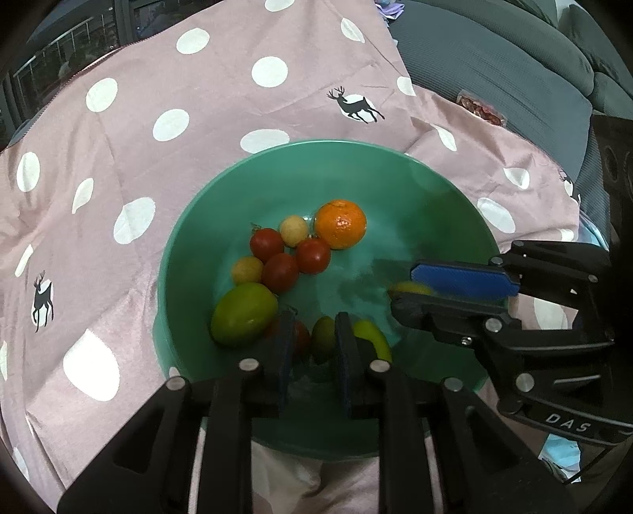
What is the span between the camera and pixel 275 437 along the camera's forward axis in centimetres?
8.1

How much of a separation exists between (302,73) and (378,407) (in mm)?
489

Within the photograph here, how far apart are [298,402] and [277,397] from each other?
7.3cm

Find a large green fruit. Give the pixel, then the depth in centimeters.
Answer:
[243, 314], 14.5 centimeters

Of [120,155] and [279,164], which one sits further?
[120,155]

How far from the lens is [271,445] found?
0.075m

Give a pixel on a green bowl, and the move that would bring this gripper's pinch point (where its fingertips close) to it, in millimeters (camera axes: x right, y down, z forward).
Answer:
(166, 277), offset (-82, -24, -17)

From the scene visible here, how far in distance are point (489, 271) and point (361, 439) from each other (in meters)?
0.099

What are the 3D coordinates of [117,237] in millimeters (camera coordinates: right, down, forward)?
(-237, -24, 215)

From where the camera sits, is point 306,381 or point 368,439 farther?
point 306,381

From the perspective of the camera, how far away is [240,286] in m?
0.159

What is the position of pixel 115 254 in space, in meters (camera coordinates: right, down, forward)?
(-0.227, -0.003, 0.203)

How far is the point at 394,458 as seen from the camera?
0.041 meters

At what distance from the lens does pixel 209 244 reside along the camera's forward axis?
0.528 ft

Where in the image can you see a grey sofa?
[494,59]

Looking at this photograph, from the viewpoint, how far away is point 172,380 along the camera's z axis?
0.212ft

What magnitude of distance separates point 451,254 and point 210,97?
17.16 inches

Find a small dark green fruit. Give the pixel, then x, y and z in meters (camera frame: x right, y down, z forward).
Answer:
(322, 340), at (0.004, 0.055, 0.154)

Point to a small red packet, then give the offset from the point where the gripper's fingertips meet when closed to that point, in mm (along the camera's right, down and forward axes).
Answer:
[480,111], offset (346, -344, 223)

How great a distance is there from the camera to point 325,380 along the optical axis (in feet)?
0.487

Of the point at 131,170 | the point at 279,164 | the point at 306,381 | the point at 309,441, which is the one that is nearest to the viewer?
the point at 309,441

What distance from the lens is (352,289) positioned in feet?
0.637

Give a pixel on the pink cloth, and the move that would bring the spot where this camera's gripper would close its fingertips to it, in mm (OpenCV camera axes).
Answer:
(158, 119), offset (-275, -275, 171)
